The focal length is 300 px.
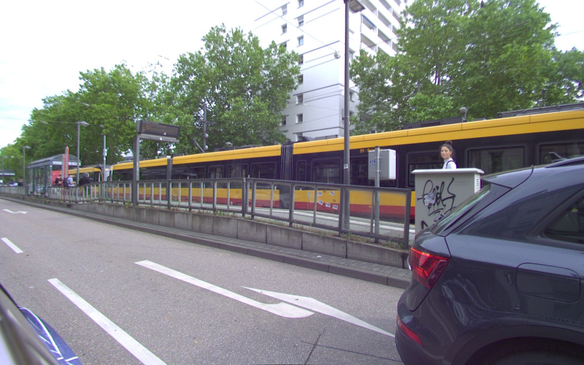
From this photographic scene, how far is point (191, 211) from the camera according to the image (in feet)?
28.8

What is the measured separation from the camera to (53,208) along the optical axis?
18.4 m

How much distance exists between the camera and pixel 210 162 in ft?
60.7

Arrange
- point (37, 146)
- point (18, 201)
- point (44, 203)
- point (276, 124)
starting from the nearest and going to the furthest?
1. point (44, 203)
2. point (18, 201)
3. point (276, 124)
4. point (37, 146)

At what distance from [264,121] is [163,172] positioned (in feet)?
47.4

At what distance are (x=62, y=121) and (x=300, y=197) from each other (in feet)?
171

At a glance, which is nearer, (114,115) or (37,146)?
(114,115)

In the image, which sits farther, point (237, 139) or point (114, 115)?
point (114, 115)

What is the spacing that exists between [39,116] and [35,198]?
115ft

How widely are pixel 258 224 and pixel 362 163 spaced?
26.0ft

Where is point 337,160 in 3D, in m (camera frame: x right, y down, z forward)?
(2.01, -0.82, 12.25)

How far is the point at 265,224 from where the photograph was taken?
6584 millimetres

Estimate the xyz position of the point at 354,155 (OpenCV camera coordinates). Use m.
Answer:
(2.62, -0.99, 11.91)

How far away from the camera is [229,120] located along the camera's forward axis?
3843 cm

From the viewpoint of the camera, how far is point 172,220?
926 cm

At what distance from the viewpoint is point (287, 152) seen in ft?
46.5

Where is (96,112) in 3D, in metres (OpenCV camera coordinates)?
(-23.47, -8.20, 37.37)

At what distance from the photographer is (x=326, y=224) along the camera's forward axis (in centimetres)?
646

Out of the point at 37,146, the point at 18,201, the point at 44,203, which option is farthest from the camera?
the point at 37,146

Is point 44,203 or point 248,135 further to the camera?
point 248,135

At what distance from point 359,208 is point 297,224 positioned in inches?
236

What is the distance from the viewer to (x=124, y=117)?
43.7 meters

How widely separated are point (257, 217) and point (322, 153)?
6.25 meters
